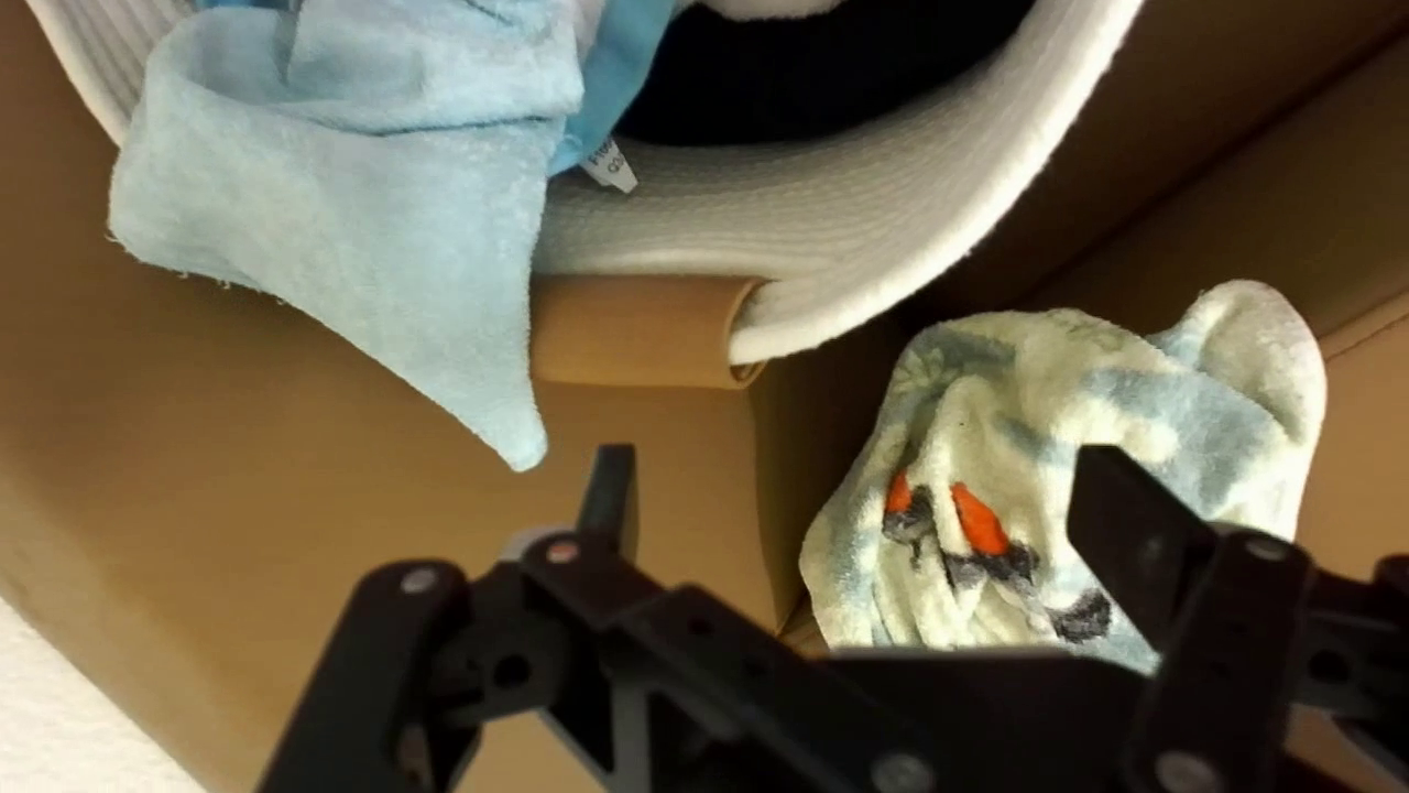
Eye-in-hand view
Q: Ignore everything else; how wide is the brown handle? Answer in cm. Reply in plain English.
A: In reality, the brown handle is 3.4 cm wide.
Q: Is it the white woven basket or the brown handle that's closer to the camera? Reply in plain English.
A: The nearer to the camera, of the white woven basket and the brown handle, is the white woven basket.
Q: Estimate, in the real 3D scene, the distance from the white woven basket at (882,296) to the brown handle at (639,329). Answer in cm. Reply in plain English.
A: The real-world distance between the white woven basket and the brown handle is approximately 7.1 cm.
